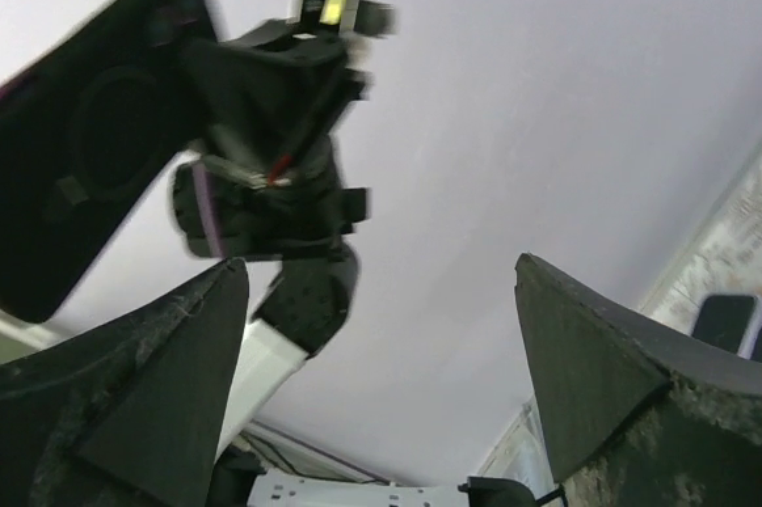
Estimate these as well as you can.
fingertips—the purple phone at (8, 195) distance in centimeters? About 12.3 cm straight-line.
